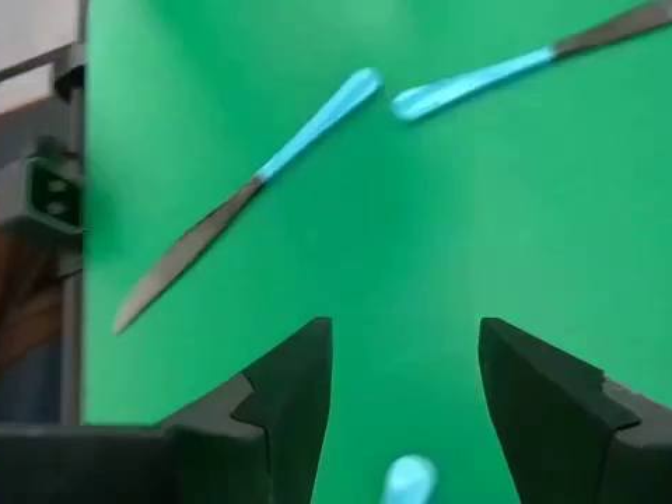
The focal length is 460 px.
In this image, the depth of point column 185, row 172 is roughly 0.32 meters.
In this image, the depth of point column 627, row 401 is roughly 0.06 meters.
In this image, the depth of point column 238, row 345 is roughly 0.26 meters.
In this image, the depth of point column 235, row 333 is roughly 0.26 meters.
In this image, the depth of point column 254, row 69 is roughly 0.34 meters.
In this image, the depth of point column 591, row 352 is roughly 0.21 meters.
